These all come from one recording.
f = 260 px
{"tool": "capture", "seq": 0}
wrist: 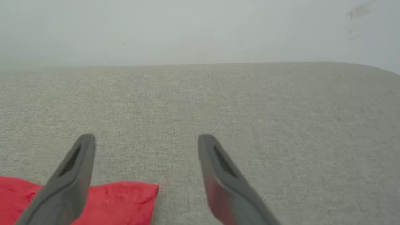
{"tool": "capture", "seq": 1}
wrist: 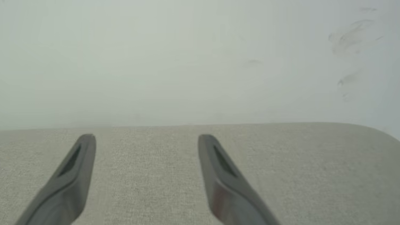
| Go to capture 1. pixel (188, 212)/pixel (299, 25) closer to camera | Pixel (188, 212). |
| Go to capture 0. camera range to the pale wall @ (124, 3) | 46.2 cm. |
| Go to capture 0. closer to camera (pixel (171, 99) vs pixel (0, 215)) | Pixel (0, 215). |
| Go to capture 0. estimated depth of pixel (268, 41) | 54.0 cm. |
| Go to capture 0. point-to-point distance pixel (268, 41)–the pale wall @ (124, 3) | 28.3 cm. |
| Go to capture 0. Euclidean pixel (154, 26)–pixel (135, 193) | 38.9 cm. |
